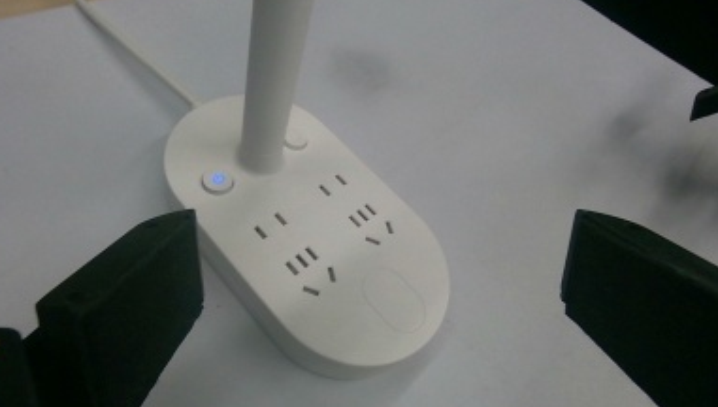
**What is the depth value of the point at (615, 193)? Report lengths in centimetres. Tell me briefly.**
Somewhere near 34.3cm.

**Can you tell how far the small button at (219, 178) is from the camera? Report lengths in centimetres. Tell me briefly.**
20.6cm.

**Less than 36cm from the camera: is that where the stem at (276, 66) is?**
Yes

**Find the distance between the point at (262, 85) and the camera. Report lengths in centimetres. Tell me briefly.**
The camera is 17.1cm from the point at (262, 85).

